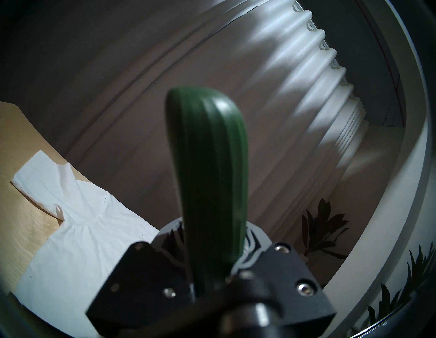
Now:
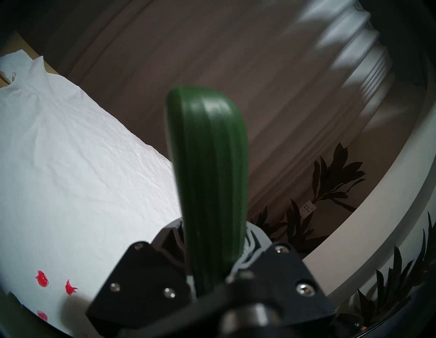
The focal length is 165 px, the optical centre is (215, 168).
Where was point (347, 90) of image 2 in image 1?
[324, 146]
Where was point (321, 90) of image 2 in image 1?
[302, 152]
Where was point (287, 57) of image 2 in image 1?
[271, 128]
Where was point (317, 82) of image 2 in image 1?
[298, 145]
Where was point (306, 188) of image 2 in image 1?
[297, 239]
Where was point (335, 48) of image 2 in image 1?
[313, 112]
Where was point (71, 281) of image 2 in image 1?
out of view
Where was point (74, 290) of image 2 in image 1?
out of view
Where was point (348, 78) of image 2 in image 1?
[324, 137]
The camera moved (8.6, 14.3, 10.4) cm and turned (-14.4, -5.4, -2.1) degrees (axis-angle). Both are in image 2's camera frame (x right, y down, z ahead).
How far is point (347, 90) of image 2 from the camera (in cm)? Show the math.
Match in image 1: (324, 146)
Lens distortion: too large to triangulate
Depth by eye ≈ 118.9 cm
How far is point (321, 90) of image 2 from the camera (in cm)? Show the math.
Match in image 1: (302, 152)
Lens distortion: too large to triangulate
Depth by eye ≈ 113.3 cm
